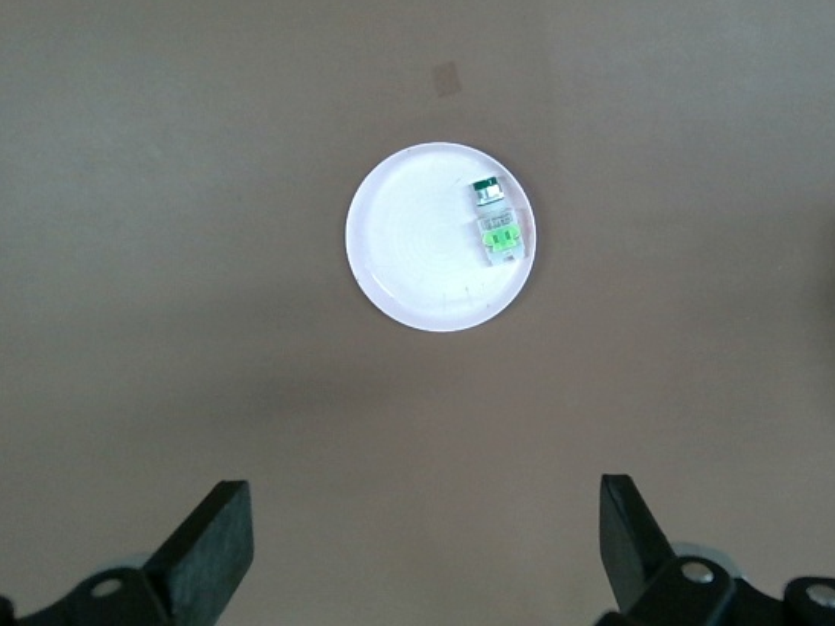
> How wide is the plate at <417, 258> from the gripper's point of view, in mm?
184mm
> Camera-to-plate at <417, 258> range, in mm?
588mm
